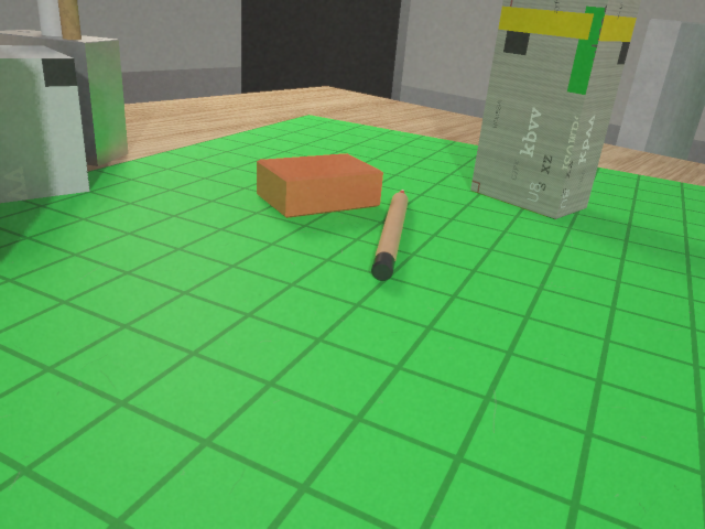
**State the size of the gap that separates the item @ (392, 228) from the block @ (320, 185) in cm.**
0.6

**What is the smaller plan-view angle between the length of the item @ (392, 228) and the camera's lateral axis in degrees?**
81

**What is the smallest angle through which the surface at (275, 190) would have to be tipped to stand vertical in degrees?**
0

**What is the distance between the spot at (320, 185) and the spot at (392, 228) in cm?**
5.3

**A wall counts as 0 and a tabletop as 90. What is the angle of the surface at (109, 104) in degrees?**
0

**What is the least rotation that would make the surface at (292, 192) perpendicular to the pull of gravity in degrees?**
90

